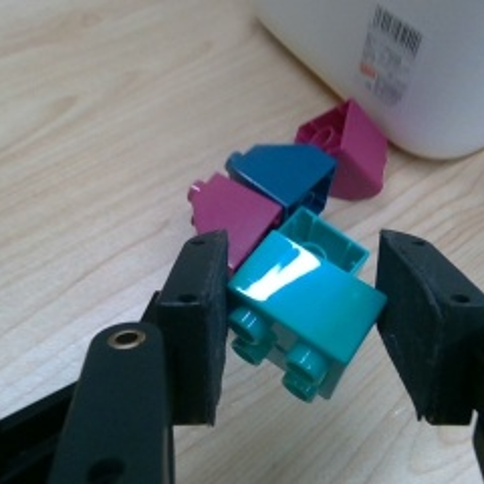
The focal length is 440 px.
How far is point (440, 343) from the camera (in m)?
0.071
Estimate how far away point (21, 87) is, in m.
0.225
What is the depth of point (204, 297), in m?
0.073
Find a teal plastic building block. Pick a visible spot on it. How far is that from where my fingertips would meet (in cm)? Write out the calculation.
Where the fingertips would meet: pixel (297, 271), depth ≈ 11.4 cm
Teal plastic building block: pixel (305, 309), depth ≈ 8.1 cm
Forward = object depth - fingertip depth = 8.1 - 11.4 = -3.3 cm
Right of the fingertips ≈ -0.1 cm
Down from the fingertips ≈ 0.5 cm
Distance = sqrt(forward^2 + right^2 + down^2) = sqrt((-3.3)^2 + (-0.1)^2 + 0.5^2) = 3.3 cm
